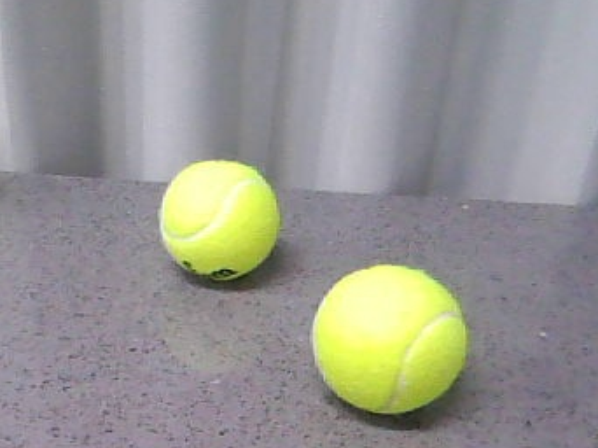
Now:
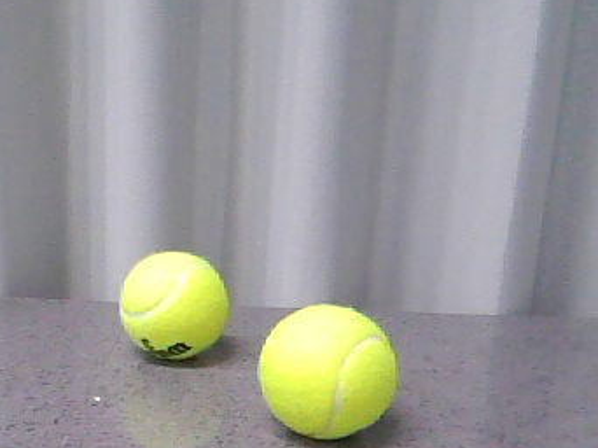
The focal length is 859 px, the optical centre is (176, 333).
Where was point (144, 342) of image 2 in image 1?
[185, 264]
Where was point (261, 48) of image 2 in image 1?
out of view
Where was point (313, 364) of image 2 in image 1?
[375, 345]
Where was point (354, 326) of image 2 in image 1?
[424, 301]
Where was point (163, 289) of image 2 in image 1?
[207, 212]
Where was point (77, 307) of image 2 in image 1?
[113, 191]
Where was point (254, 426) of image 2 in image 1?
[303, 386]
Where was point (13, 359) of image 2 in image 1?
[45, 276]
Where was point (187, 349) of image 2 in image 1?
[233, 273]
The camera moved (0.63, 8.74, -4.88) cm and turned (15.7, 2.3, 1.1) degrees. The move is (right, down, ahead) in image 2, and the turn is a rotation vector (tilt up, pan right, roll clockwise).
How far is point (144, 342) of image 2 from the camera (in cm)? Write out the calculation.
Match in image 1: (185, 264)
Lens distortion: small
With the camera's turn undone = (185, 264) rotated by (-15.7, -2.3, -1.1) degrees = (151, 502)
Disparity in y = 502 - 342 = 160 px
Pixels from centre = 502 - 333 = 169 px
Depth = (focal length * move down - pixels from centre * move ahead) / disparity = (859 * 8.74 - 169 * (-4.88)) / 160 = (7507.66 - (-824.72)) / 160 = 8332.38 / 160 = 52.1 cm
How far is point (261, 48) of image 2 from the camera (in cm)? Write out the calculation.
Match in image 1: out of view, so can't triangulate
Estimated depth ≈ 62.4 cm
